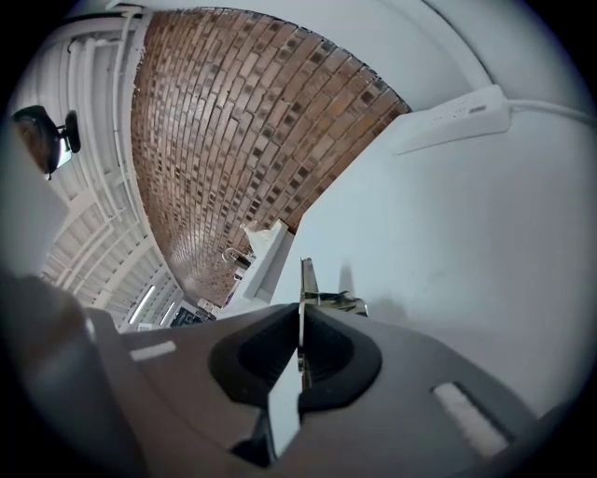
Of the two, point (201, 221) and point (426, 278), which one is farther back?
point (201, 221)
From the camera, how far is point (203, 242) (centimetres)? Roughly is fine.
129
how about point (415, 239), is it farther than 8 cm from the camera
Yep
